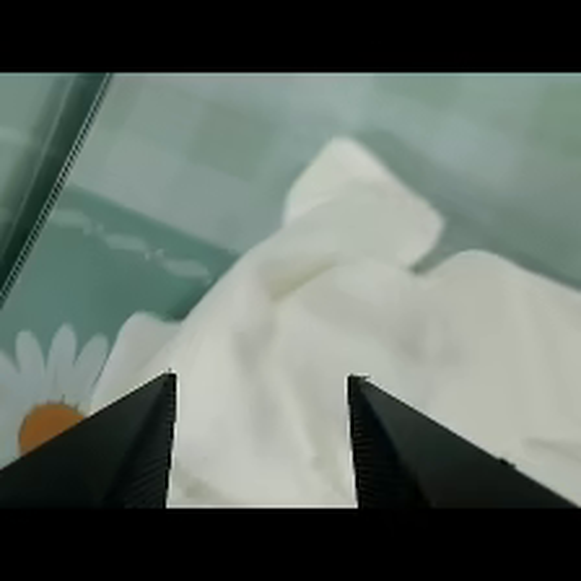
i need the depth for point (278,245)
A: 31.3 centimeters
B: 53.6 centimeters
A

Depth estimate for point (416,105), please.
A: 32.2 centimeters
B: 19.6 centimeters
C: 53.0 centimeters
A

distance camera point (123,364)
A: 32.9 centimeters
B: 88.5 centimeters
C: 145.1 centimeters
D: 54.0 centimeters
A

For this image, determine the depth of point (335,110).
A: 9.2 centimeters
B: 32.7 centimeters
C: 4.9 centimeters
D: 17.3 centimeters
B

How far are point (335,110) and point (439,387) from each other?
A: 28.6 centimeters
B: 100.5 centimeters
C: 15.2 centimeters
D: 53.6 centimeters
C

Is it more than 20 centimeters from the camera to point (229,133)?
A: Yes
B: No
A

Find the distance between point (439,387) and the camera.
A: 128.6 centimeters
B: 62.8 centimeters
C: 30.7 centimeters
C

